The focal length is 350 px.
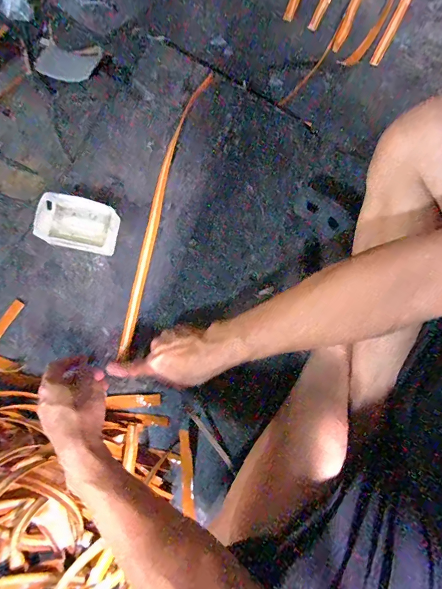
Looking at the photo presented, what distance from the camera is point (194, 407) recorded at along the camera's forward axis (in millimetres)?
492

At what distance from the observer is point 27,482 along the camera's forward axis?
401 mm

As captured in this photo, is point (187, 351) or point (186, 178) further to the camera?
point (186, 178)

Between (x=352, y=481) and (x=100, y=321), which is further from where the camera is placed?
(x=100, y=321)

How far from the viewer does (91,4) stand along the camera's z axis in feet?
1.858

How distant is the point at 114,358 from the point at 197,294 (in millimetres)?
150

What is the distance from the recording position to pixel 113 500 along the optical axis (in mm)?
303

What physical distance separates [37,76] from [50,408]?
539 mm

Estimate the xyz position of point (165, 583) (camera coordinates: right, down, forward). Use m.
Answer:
(-0.041, 0.217, 0.262)

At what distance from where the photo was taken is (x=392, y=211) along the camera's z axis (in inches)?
15.93

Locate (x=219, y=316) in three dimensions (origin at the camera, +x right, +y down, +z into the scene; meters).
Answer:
(-0.002, 0.032, 0.517)

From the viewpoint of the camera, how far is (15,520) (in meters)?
0.421

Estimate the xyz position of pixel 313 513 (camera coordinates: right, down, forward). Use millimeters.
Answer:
(93, 220, 351)

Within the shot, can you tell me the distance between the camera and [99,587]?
44.6 cm

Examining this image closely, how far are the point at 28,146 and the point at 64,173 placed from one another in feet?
0.272

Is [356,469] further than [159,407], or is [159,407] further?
[159,407]

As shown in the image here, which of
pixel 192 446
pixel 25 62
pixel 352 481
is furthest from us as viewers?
pixel 25 62

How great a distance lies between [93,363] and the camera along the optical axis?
1.626 feet

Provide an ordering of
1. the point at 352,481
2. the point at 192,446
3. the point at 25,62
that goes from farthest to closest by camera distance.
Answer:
the point at 25,62, the point at 192,446, the point at 352,481

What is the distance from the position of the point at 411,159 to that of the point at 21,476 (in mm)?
559

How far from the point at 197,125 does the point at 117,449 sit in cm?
46.4

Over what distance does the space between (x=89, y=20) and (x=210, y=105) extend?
11.04 inches

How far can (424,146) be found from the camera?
1.204 feet
